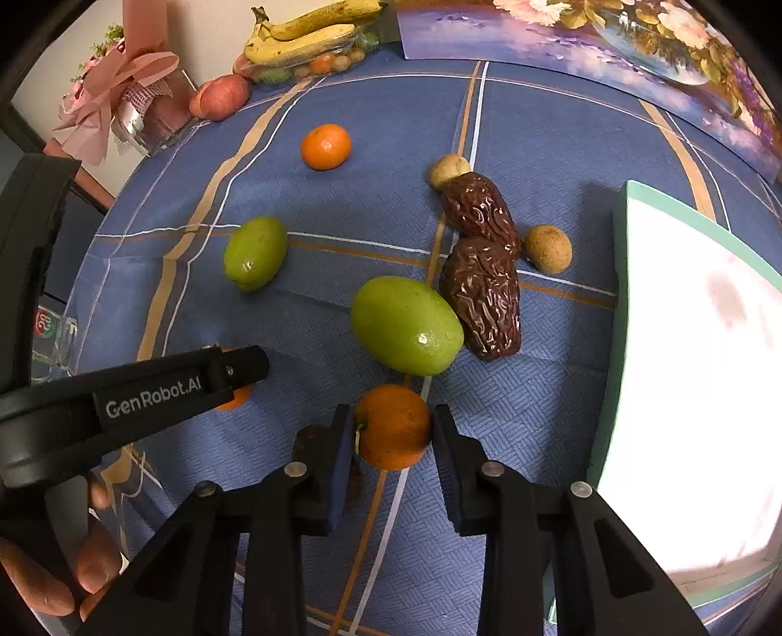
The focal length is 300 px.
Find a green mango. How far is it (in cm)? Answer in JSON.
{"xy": [400, 319], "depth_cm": 11.8}
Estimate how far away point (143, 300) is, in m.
0.213
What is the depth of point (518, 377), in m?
0.131
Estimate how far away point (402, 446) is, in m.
0.108
